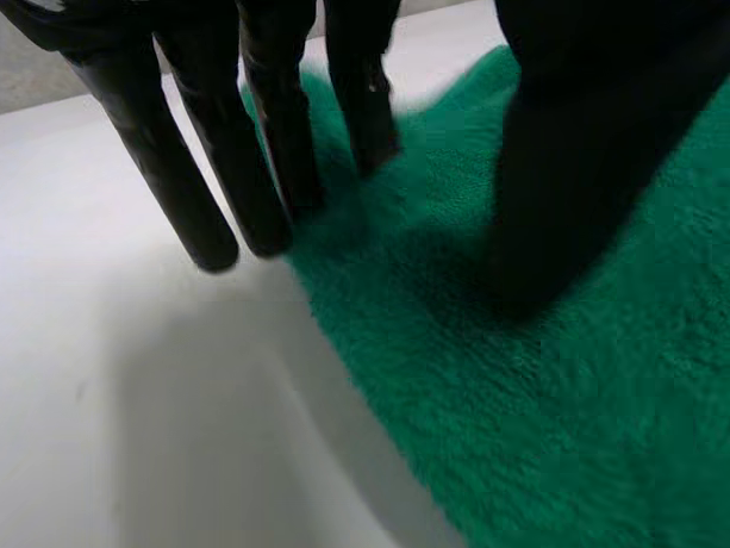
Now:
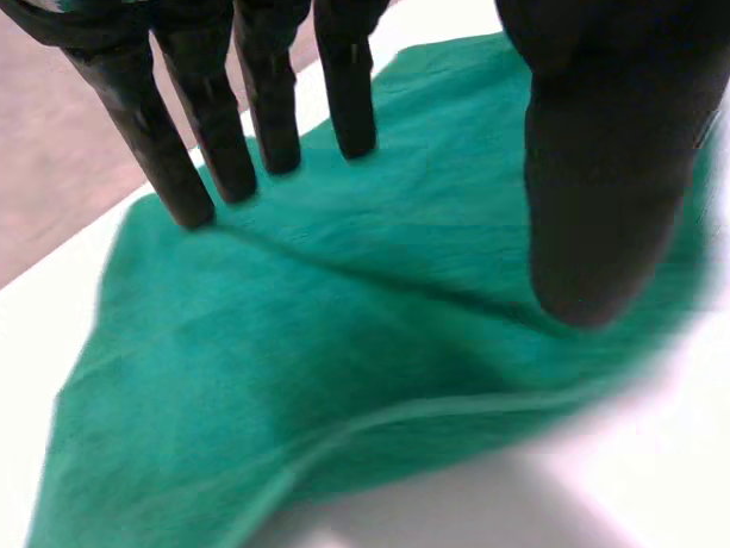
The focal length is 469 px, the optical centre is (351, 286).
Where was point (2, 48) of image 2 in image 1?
out of view
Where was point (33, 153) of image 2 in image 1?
out of view
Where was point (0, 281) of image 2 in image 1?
out of view
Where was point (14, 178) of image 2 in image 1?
out of view
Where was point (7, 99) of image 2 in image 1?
out of view
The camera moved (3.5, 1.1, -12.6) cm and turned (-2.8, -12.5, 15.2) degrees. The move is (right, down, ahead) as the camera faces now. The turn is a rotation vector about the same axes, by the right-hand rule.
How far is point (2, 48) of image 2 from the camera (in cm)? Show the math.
Same point in image 1: out of view, so can't triangulate
Estimated depth ≈ 58.2 cm
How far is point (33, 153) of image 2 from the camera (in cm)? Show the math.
Same point in image 1: out of view, so can't triangulate
Estimated depth ≈ 63.5 cm
